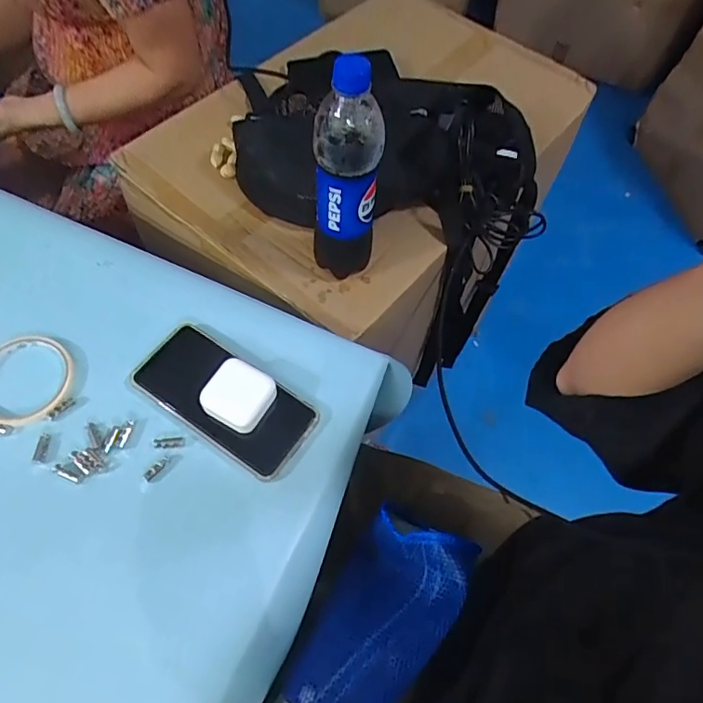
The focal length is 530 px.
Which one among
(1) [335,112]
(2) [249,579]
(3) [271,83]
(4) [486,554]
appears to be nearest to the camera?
(2) [249,579]

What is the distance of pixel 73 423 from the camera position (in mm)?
470

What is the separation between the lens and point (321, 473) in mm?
453

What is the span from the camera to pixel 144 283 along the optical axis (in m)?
0.539

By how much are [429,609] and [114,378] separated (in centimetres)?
34.3

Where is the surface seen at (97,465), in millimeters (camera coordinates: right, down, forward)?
(-216, 97, 451)

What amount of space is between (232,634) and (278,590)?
0.144 ft

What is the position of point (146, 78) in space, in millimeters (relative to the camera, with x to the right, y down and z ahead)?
(-300, -399, 778)

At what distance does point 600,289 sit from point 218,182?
1266mm

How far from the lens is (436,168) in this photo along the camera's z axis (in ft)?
2.054

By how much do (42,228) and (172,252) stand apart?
0.170 metres

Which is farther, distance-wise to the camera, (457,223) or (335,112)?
(457,223)

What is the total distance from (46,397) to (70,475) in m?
0.082

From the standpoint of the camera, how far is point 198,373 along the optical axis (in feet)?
1.622

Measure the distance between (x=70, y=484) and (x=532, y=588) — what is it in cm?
41.1

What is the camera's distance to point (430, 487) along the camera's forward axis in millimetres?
560

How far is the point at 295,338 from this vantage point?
0.522 meters

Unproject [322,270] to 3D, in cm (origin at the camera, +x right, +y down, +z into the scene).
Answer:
(-3.3, -9.2, 60.0)

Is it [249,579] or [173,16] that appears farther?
[173,16]

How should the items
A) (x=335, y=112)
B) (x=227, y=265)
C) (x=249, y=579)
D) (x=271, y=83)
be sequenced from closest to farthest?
(x=249, y=579)
(x=335, y=112)
(x=227, y=265)
(x=271, y=83)

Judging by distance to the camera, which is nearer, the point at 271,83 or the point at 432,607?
the point at 432,607

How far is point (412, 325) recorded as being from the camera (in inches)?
28.41

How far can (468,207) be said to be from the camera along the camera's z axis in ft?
2.066
